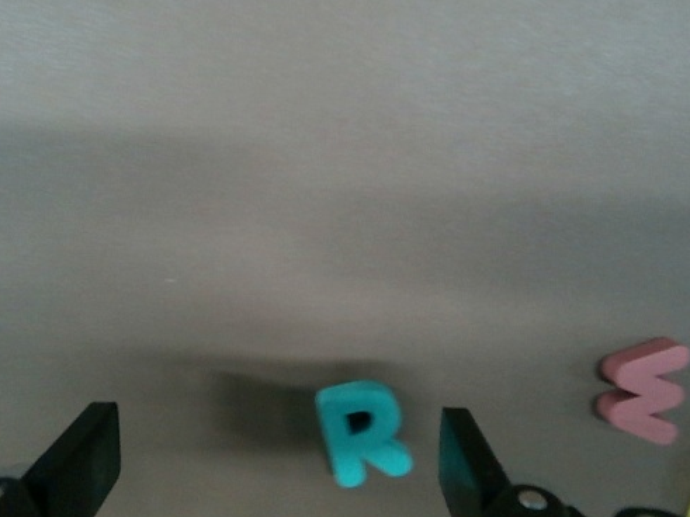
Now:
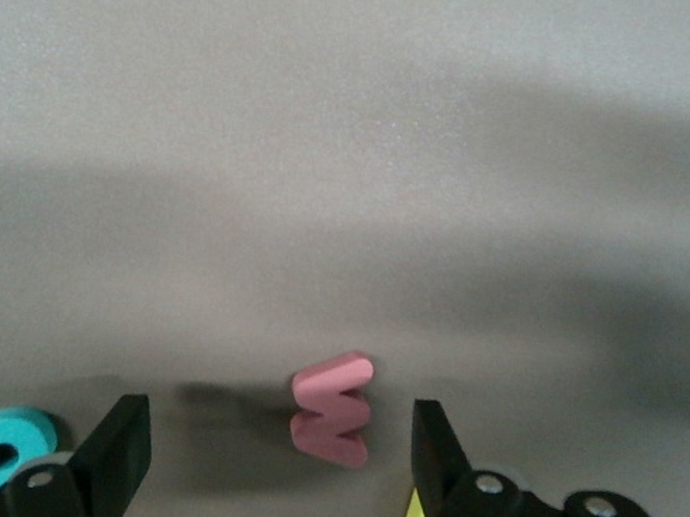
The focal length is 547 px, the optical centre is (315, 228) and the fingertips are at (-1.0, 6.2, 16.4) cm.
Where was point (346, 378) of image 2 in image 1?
[663, 363]
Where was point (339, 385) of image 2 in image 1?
[656, 369]
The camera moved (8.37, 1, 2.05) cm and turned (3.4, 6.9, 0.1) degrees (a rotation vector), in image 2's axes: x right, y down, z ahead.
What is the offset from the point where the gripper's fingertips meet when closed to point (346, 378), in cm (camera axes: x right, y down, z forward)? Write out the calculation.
In image 1: (663, 363)
Lens distortion: small
With the camera's turn undone = (663, 363) rotated by (-3.4, -6.9, -0.1) degrees = (581, 387)
Shift in x = 581 - 346 = 235 px
Pixels from centre = 581 - 315 = 266 px
Depth = (focal length · move right - pixels from centre · move ahead) / shift = (547 · 8.37 - 266 · 2.05) / 235 = (4578.39 - 545.3) / 235 = 4033.09 / 235 = 17.2 cm
Right of the camera = (x - centre x) · depth / focal length = (346 - 315) · 17.2 / 547 = 1.0 cm
Down from the camera = (y - centre y) · depth / focal length = (378 - 228) · 17.2 / 547 = 4.7 cm
From the fingertips = (right, down, depth) - fingertips = (1.0, 4.7, 17.2) - (-1.0, 6.2, 16.4) = (2.0, -1.5, 0.8) cm
Would the fingertips close on that exact spot? maybe
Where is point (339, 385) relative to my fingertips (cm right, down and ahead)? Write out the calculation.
In image 1: (656, 369)
Lens distortion: small
With the camera's turn undone = (656, 369) rotated by (-3.4, -6.9, -0.1) degrees = (575, 393)
Shift in x = 575 - 339 = 236 px
Pixels from centre = 575 - 315 = 260 px
Depth = (focal length · move right - pixels from centre · move ahead) / shift = (547 · 8.37 - 260 · 2.05) / 236 = (4578.39 - 533) / 236 = 4045.39 / 236 = 17.1 cm
Right of the camera = (x - centre x) · depth / focal length = (339 - 315) · 17.1 / 547 = 0.8 cm
Down from the camera = (y - centre y) · depth / focal length = (385 - 228) · 17.1 / 547 = 4.9 cm
From the fingertips = (right, down, depth) - fingertips = (0.8, 4.9, 17.1) - (-1.0, 6.2, 16.4) = (1.8, -1.3, 0.7) cm
Would the fingertips close on that exact spot? maybe
